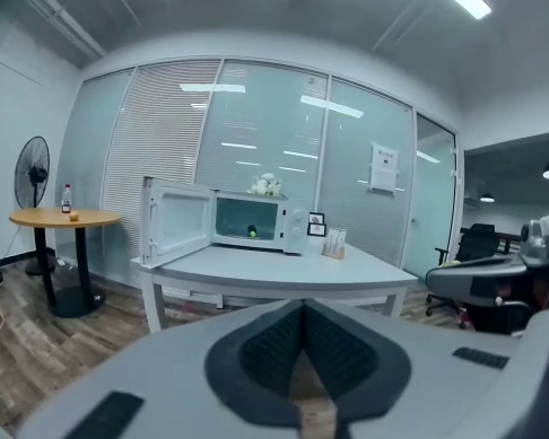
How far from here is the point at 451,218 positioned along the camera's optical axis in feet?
5.392

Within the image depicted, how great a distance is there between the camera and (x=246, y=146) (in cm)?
142.1

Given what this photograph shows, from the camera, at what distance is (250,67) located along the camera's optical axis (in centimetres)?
135.5

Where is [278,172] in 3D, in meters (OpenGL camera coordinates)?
(0.029, 0.412, -1.449)

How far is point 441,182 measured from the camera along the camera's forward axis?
1601 mm

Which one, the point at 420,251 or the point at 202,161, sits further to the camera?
the point at 420,251

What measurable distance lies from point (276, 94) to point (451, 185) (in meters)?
2.562

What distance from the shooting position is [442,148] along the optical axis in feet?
5.125

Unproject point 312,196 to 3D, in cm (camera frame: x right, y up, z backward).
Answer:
(33.4, 20.3, -148.0)

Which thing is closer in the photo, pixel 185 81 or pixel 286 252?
pixel 286 252

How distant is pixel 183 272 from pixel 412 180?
2141 millimetres

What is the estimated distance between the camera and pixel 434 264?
66.99 inches

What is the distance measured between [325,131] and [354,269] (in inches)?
51.74

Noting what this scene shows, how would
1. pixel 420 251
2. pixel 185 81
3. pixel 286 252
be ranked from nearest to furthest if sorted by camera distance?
pixel 286 252
pixel 185 81
pixel 420 251

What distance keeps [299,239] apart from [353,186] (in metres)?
1.057

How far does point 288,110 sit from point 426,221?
6.810 feet

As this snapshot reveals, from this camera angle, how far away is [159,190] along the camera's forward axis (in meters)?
0.429

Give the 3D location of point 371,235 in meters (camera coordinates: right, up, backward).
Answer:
(0.965, -0.163, -1.537)

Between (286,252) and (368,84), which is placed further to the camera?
(368,84)

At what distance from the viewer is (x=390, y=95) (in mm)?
1386

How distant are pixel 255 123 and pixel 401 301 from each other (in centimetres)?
162.4

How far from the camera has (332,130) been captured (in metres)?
1.429

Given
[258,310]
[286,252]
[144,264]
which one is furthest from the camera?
[286,252]
